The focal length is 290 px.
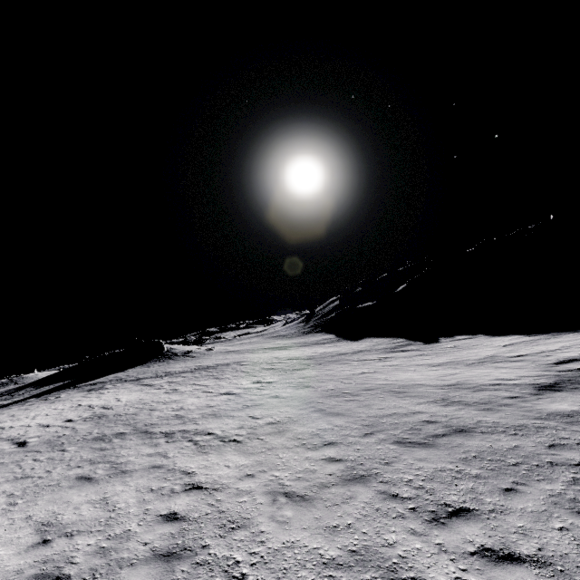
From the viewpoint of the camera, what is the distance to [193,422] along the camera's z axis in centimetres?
1275

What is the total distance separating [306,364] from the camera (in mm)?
26453

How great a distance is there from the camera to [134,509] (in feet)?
21.2

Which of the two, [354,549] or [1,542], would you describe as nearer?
[354,549]

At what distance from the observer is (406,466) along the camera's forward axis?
7371 mm

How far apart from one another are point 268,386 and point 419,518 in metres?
14.0

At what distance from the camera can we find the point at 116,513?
6387mm

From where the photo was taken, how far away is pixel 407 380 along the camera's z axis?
16.4 metres

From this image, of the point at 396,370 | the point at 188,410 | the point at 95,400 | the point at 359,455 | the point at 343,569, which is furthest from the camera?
the point at 95,400

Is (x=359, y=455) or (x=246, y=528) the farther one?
(x=359, y=455)

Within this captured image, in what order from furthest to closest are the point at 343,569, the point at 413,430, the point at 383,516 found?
the point at 413,430
the point at 383,516
the point at 343,569

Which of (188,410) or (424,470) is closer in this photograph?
(424,470)

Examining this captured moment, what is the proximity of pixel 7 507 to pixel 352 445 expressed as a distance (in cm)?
898

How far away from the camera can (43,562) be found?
16.7 feet

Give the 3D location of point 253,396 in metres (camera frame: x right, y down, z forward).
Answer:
(-2.09, 6.06, 16.50)

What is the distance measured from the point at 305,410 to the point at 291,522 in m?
7.32

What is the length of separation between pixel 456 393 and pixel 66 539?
45.2 feet

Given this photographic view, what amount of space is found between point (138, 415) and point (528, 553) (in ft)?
52.4

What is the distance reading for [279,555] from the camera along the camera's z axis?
487 centimetres

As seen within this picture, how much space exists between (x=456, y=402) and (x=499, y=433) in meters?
3.15

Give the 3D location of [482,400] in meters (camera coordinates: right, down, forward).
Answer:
(7.74, 4.43, 11.66)

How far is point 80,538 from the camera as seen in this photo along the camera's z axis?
222 inches

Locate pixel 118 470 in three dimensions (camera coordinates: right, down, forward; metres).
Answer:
(-5.10, 5.37, 8.61)
